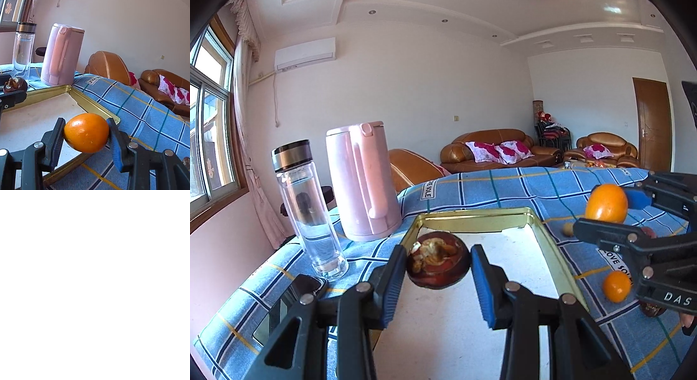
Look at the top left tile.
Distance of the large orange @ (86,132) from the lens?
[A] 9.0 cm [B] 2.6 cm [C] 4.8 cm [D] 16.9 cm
[A]
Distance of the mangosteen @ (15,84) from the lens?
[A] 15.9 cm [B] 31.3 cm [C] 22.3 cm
[A]
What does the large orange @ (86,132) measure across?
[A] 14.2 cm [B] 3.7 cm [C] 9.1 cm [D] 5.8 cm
[B]
